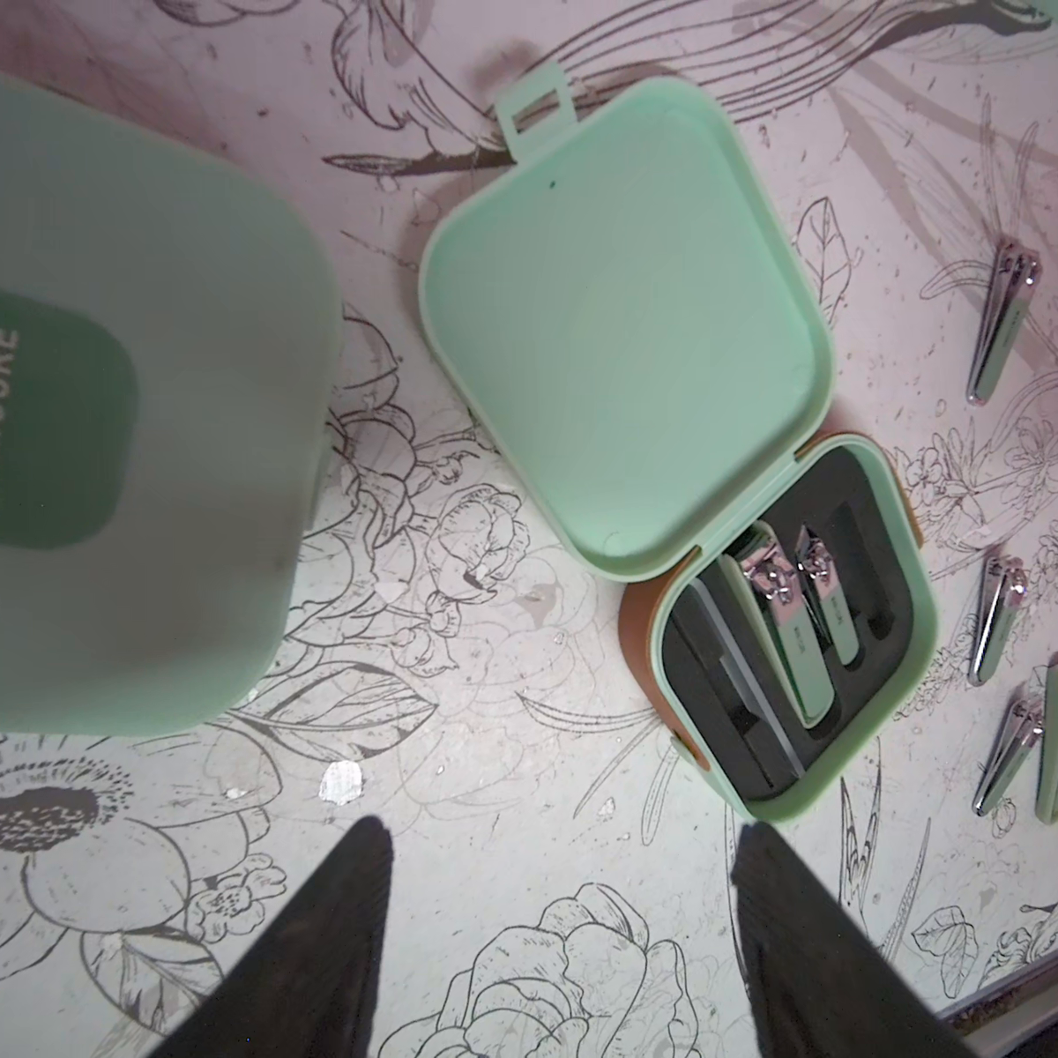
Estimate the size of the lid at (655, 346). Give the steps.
Physical span ~ 12.7 cm
Edge pixels: (496, 110), (753, 490)
Apparent span = sqrt((753 - 496)**2 + (490 - 110)**2) = 459 px
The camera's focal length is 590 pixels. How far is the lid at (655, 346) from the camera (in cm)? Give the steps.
Distance = focal length * physical span / apparent span = 590 * 12.7 / 459 = 16.3 cm
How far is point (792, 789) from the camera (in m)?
0.218
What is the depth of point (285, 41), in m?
0.132
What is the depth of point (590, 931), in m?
0.206
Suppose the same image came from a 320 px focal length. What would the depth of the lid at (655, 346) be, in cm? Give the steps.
Distance = focal length * physical span / apparent span = 320 * 12.7 / 459 = 8.9 cm
